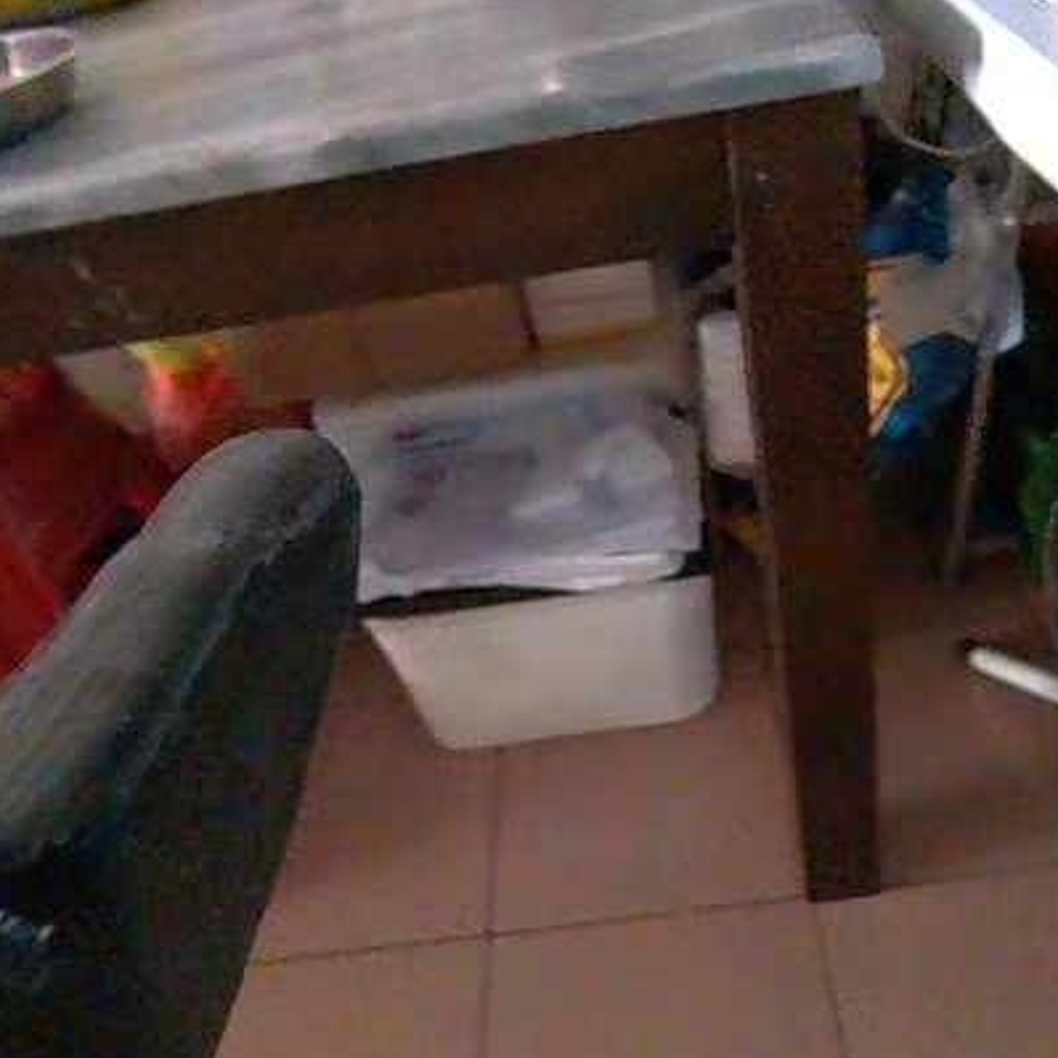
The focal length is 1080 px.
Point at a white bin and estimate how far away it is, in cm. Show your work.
Pixel: (621, 656)
Opposite edges: (406, 685), (714, 645)
Apparent size = √((714 - 406)² + (685 - 645)²) = 311 px
True size ≈ 29.9 cm
Depth = focal length × true size / apparent size = 1080 × 29.9 / 311 = 103.8 cm
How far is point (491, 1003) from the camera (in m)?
0.888
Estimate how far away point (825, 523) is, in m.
0.640
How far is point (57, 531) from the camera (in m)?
0.841
